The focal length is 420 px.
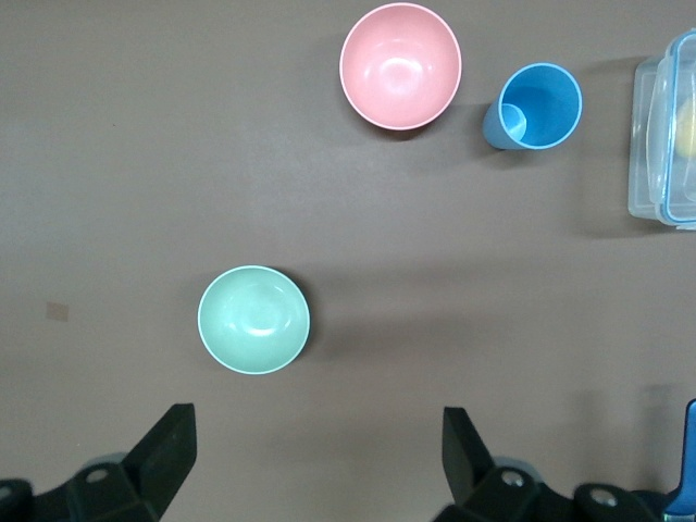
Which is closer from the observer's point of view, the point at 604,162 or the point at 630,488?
the point at 604,162

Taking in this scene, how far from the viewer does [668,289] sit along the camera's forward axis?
545mm

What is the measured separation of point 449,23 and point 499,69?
0.271 ft

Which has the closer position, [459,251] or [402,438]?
[459,251]

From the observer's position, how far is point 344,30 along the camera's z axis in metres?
0.513

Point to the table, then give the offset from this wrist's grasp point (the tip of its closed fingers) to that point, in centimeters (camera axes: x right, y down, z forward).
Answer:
(315, 462), offset (-3.8, 22.1, 42.5)

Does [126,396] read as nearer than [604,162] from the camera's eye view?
No

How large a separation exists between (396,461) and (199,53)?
1.960 feet

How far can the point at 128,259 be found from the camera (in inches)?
21.89

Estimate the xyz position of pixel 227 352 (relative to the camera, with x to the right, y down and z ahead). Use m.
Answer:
(-0.156, 0.115, 0.534)

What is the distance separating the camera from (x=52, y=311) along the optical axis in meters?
0.567

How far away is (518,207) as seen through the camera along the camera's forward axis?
0.536 m

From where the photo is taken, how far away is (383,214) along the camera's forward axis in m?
0.541

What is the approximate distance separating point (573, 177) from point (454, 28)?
238 millimetres

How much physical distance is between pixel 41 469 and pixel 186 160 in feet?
1.608

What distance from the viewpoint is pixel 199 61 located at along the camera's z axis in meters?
0.521

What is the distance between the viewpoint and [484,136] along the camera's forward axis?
0.524 metres

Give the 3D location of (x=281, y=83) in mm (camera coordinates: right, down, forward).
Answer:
(-87, -224, 522)
